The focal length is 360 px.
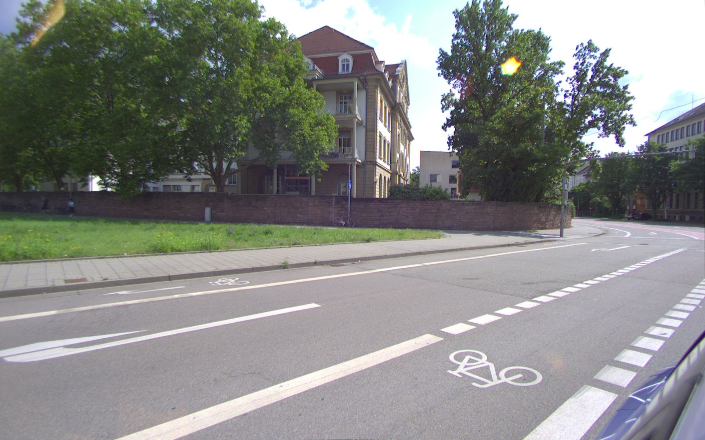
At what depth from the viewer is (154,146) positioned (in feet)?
88.8

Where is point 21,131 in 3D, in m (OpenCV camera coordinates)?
(-28.69, -7.14, 32.06)

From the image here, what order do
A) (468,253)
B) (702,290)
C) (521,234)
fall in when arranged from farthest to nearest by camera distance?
(521,234) > (468,253) > (702,290)

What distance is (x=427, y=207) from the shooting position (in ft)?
91.1

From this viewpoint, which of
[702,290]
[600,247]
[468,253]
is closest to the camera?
[702,290]

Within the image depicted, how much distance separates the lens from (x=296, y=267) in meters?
10.0

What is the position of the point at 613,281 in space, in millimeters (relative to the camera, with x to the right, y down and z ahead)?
(6123, 1451, 8415)

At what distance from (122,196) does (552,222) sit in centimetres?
3746

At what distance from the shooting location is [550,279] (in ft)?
28.1

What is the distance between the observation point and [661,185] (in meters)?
68.0

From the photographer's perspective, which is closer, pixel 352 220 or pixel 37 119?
pixel 352 220

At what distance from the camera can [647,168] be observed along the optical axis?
69357mm

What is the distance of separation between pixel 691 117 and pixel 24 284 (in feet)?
323

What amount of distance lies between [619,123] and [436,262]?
1033 inches

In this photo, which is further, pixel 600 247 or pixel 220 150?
pixel 220 150

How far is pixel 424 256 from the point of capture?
13116 mm

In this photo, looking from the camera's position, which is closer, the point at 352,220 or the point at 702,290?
the point at 702,290

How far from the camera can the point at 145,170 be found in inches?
1288

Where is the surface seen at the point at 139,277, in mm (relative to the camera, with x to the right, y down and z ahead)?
(-4450, 1255, 7776)

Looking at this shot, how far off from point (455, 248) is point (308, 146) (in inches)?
660

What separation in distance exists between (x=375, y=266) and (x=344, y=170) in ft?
101

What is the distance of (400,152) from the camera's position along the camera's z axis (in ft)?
187

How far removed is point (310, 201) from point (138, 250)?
58.9ft
